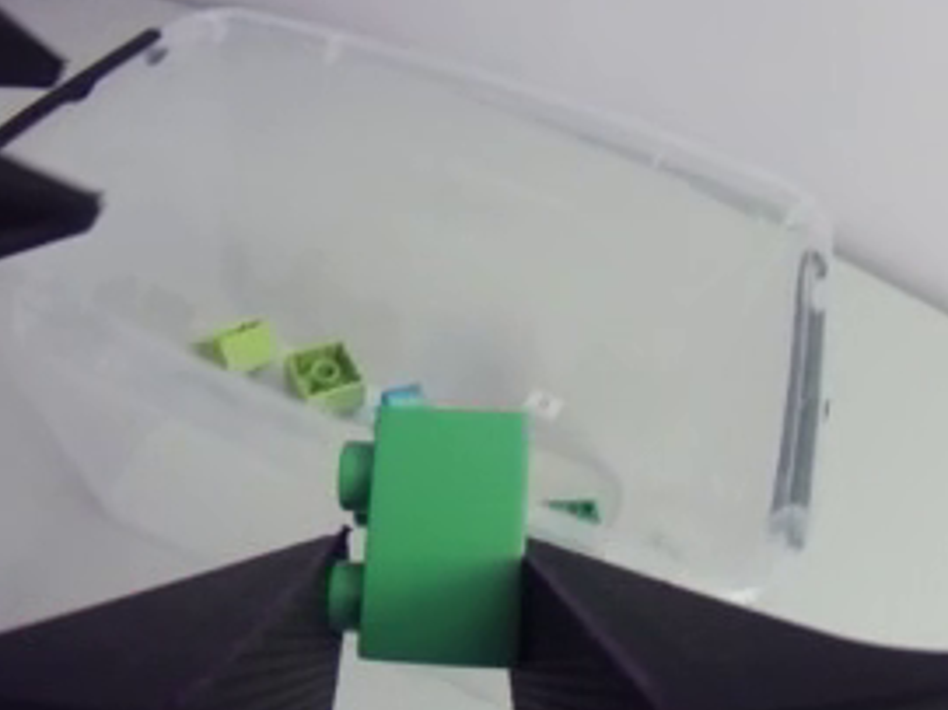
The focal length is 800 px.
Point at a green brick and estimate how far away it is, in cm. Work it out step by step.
Pixel: (421, 599)
Edge pixels: (419, 662), (438, 411)
Size in pixels = √((438 − 419)² + (662 − 411)²) = 252 px
Physical size ≈ 3.2 cm
Distance from the camera = focal length × physical size ÷ size in pixels = 800 × 3.2 ÷ 252 = 10.2 cm
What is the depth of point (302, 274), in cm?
39.6
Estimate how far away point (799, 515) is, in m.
0.183
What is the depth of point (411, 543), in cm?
9.7
